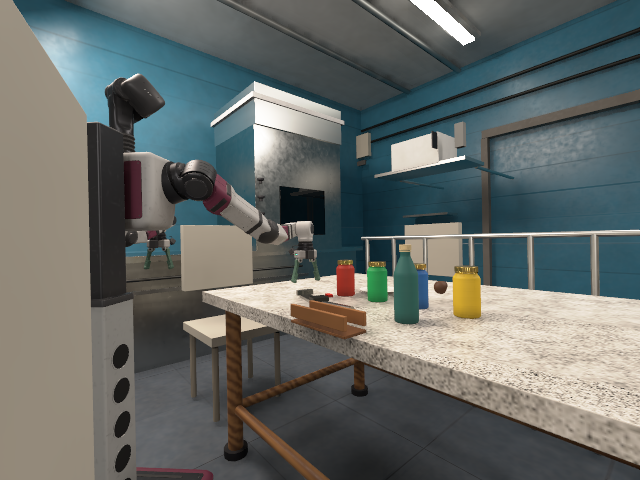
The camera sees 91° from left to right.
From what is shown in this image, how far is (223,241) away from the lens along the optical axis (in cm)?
214.9

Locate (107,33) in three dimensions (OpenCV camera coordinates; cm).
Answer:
(-219.8, -213.6, 324.8)

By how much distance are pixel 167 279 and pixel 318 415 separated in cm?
161.1

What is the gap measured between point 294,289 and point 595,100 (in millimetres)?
3904

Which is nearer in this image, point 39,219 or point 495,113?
point 39,219

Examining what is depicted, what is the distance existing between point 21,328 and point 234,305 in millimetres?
1152

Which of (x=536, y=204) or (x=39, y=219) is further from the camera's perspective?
(x=536, y=204)

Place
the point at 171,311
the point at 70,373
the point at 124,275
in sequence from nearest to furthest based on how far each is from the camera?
the point at 70,373 < the point at 124,275 < the point at 171,311

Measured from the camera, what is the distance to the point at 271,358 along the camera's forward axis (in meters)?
2.66

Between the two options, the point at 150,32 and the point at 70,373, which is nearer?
the point at 70,373

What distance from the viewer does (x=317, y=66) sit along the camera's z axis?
4.27 m

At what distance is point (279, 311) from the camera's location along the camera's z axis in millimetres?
1057

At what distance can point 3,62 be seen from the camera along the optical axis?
128 mm

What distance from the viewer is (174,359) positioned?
2.59 m

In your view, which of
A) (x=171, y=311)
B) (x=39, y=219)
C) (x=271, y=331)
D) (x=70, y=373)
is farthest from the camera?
(x=171, y=311)

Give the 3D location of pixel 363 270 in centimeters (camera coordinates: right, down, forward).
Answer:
(80.1, 56.1, 578.0)

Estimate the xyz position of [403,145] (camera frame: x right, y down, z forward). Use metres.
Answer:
(0.885, -1.002, 3.329)

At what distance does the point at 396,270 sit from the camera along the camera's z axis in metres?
0.89

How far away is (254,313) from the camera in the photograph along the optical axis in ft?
3.70

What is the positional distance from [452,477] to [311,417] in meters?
0.76

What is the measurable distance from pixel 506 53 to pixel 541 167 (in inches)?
60.35

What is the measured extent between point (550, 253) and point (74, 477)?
4432 mm

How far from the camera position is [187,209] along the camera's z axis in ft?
12.30
